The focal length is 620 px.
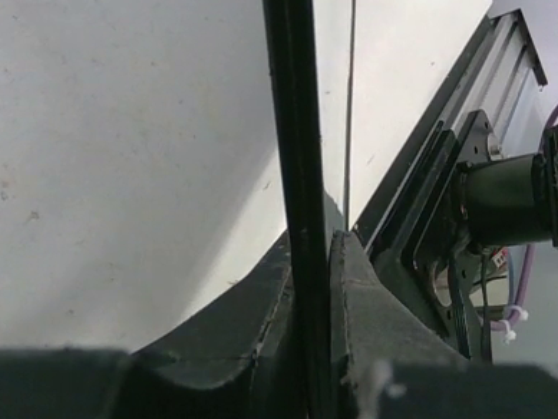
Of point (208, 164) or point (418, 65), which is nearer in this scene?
point (208, 164)

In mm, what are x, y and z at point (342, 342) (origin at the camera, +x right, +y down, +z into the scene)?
(9, 18, 84)

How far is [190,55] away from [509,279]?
347 millimetres

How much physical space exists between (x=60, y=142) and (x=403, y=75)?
0.27m

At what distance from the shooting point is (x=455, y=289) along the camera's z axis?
405 mm

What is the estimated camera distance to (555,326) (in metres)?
0.58

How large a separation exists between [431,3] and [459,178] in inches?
5.85

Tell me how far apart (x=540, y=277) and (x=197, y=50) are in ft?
1.41

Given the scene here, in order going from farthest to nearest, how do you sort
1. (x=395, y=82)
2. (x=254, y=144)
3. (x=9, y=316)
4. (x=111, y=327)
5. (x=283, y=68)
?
(x=395, y=82), (x=254, y=144), (x=111, y=327), (x=9, y=316), (x=283, y=68)

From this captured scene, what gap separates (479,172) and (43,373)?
414 mm

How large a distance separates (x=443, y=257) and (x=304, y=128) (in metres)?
0.34

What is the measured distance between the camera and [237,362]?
0.08 m

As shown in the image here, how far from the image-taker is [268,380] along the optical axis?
0.08m

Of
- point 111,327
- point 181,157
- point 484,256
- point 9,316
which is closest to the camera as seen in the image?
point 9,316

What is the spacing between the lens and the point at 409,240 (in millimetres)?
377

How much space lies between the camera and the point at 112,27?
236 millimetres

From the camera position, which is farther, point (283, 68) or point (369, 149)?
point (369, 149)

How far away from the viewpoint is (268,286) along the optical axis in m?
0.11

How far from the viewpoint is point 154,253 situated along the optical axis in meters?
0.24

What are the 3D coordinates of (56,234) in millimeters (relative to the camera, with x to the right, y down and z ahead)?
(-71, 8, 209)

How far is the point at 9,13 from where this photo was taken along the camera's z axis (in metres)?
0.21

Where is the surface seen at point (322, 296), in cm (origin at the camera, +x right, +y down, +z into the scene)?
(0.7, 1.4, 10.1)

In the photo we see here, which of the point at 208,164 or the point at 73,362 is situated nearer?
the point at 73,362
